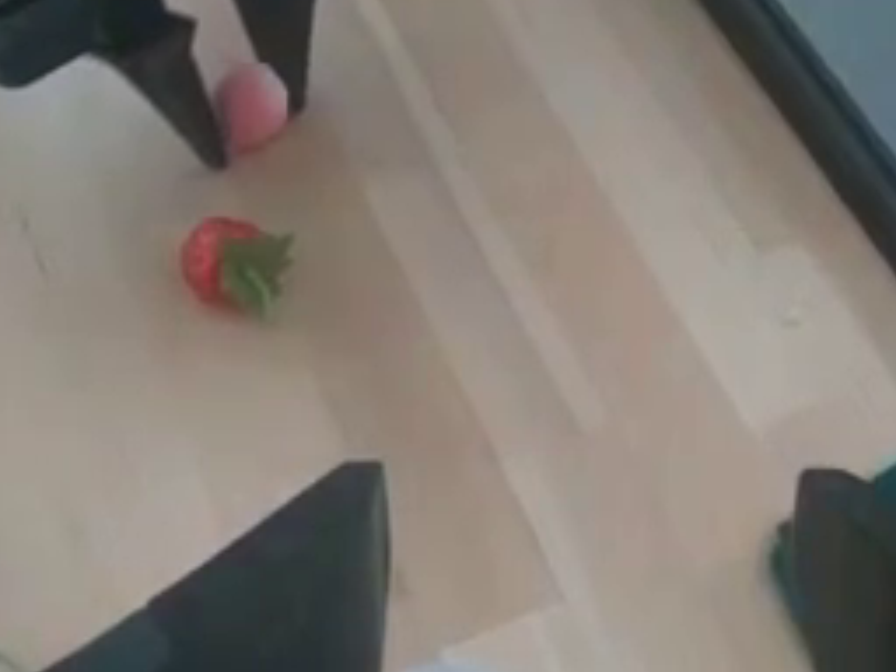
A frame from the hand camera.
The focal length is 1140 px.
grip width for the red strawberry @ (229, 253):
3 cm
